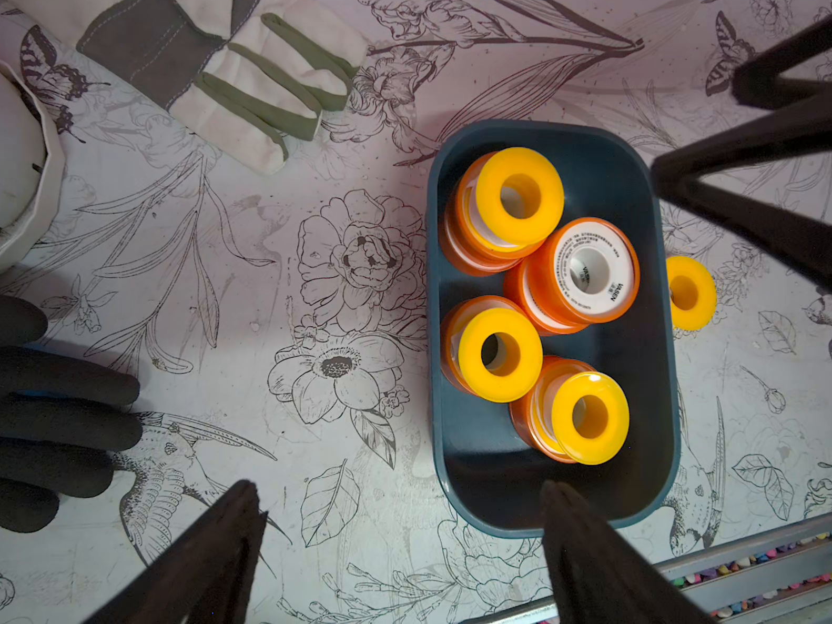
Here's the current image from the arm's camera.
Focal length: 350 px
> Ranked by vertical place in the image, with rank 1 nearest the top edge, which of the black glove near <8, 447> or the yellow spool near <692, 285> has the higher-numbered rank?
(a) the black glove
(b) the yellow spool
(a) the black glove
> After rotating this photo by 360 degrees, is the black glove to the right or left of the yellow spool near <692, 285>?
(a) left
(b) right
(a) left
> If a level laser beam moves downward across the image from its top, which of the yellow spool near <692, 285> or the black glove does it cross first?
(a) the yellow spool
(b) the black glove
(a) the yellow spool
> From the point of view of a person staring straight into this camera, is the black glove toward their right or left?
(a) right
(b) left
(a) right
